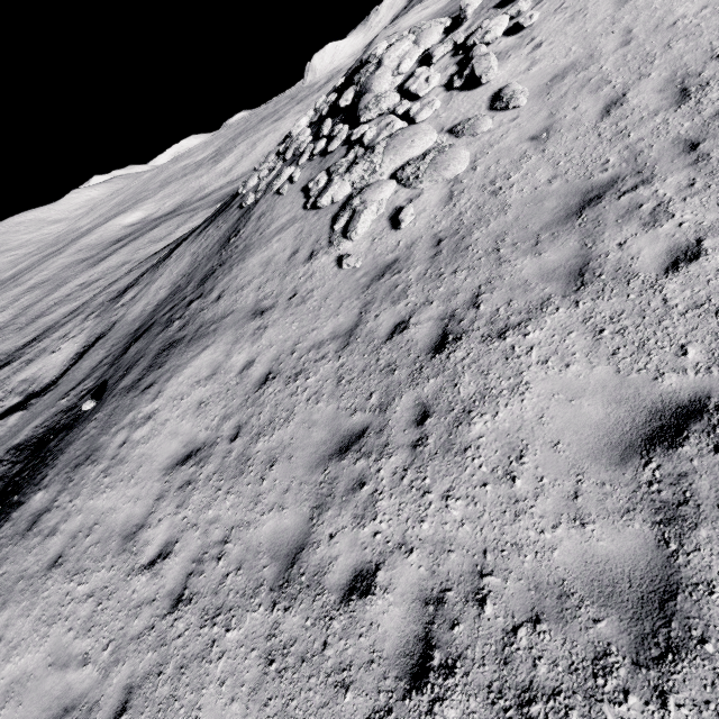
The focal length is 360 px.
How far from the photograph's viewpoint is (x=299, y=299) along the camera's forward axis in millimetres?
9500

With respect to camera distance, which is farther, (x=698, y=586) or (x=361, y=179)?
(x=361, y=179)

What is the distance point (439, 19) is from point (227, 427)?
14896 mm

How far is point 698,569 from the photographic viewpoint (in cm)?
312

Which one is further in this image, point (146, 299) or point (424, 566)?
point (146, 299)

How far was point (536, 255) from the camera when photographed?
6.00 m

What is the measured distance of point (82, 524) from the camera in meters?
8.08

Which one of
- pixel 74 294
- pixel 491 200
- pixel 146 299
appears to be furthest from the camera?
pixel 74 294

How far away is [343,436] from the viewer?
19.6 feet

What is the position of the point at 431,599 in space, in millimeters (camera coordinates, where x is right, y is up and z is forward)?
(803, -2657, 3982)

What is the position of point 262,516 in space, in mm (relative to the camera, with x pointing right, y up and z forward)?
(-1585, -2556, 5863)

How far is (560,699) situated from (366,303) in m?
6.44

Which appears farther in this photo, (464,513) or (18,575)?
(18,575)

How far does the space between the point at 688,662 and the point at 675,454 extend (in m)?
1.74

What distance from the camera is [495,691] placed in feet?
10.8

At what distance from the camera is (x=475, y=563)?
398cm

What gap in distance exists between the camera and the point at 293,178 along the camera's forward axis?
14094 millimetres

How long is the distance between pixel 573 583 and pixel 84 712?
7089 millimetres

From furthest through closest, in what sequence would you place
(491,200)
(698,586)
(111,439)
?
1. (111,439)
2. (491,200)
3. (698,586)

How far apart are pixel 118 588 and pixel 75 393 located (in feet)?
39.0

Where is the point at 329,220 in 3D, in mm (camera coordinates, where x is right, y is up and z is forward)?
(-894, 4167, 10797)

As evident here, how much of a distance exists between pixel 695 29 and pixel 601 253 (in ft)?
17.9

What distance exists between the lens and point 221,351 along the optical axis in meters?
9.91
